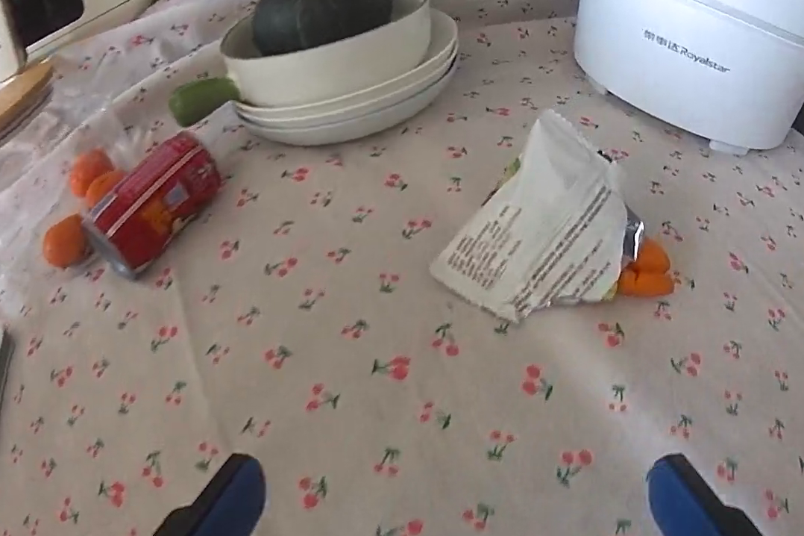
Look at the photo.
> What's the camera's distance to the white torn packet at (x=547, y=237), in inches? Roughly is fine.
Around 8in
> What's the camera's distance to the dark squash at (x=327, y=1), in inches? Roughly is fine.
Around 9in
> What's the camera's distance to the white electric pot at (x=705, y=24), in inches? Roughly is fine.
Around 9in
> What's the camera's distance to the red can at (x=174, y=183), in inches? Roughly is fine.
Around 9in
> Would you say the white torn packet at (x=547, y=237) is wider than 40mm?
Yes
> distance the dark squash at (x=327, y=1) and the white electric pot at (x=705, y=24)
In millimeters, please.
Around 247mm
